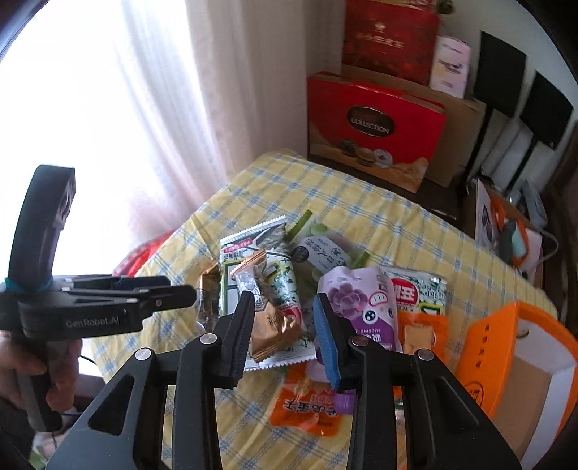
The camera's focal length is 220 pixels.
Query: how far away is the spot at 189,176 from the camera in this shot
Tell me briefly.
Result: It's 359 mm away.
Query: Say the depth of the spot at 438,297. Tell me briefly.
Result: I'd say 170 mm.
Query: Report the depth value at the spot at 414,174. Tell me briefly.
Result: The spot at 414,174 sits about 459 mm away.
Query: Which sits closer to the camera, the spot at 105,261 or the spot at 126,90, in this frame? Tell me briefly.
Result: The spot at 126,90 is in front.
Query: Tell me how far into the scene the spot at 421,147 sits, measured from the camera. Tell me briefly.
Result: Roughly 395 mm from the viewpoint.
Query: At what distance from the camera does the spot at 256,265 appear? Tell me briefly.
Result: Roughly 185 mm.
